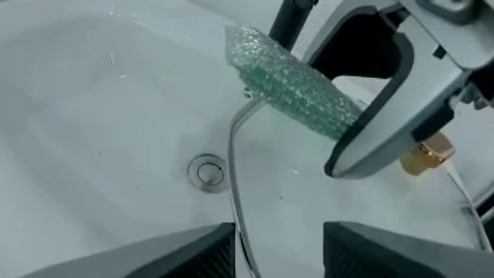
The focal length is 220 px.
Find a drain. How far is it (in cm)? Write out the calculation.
Pixel: (208, 170)
Endpoints: (206, 152), (206, 192)
Apparent size = 192 − 152 = 40 px
Physical size ≈ 5.4 cm
Distance from the camera = focal length × physical size ÷ apparent size = 220 × 5.4 ÷ 40 = 29.7 cm
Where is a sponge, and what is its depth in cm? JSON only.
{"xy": [290, 84], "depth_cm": 11.0}
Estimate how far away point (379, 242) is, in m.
0.068
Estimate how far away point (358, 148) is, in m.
0.119
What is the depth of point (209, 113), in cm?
32.0
